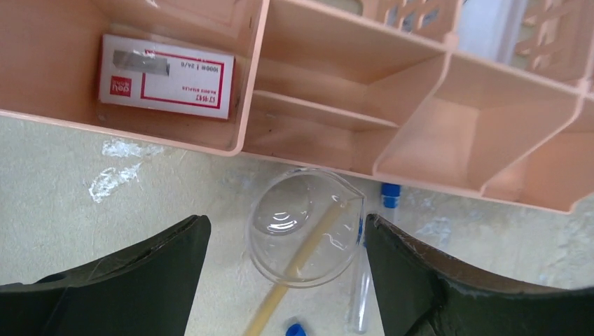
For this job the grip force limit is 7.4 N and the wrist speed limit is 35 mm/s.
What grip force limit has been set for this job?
7.4 N
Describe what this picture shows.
Two black gripper fingers are positioned around a clear round object on a pale grey surface, beside a peach compartmented organizer with a small white-and-red box in it and pen-like items with blue ends nearby.
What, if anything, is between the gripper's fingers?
A clear, round, transparent object is between the gripper's fingers.
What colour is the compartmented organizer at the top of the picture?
The organizer is a peach or light pink colour.
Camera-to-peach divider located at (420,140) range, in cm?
19.8cm
